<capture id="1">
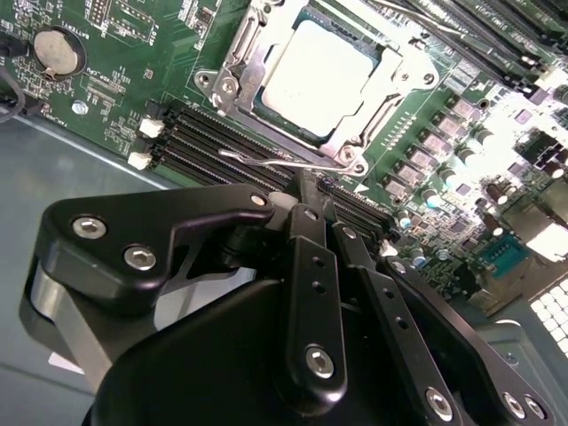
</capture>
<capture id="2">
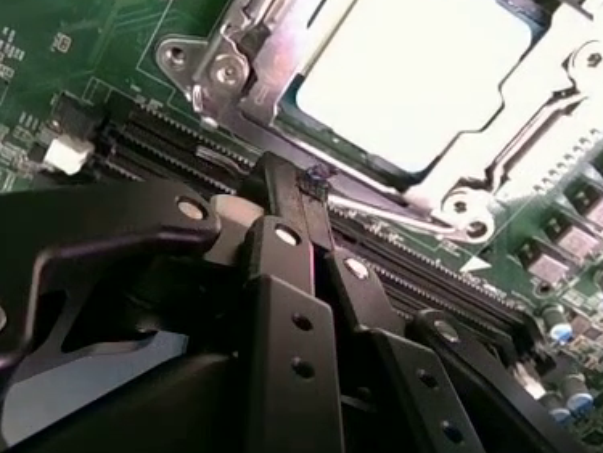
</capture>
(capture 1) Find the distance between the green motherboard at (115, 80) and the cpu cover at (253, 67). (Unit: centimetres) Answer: 7.2 cm
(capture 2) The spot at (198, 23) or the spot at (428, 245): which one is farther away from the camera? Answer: the spot at (428, 245)
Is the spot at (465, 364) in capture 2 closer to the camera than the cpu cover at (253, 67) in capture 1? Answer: yes
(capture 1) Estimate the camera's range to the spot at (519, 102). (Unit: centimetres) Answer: 17.3 cm
